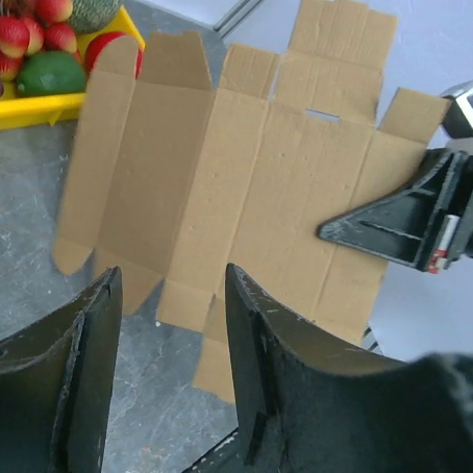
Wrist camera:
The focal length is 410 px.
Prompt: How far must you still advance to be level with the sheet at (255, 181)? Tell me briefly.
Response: Close to 17.4 cm.

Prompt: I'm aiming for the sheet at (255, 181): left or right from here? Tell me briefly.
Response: Right, that's it.

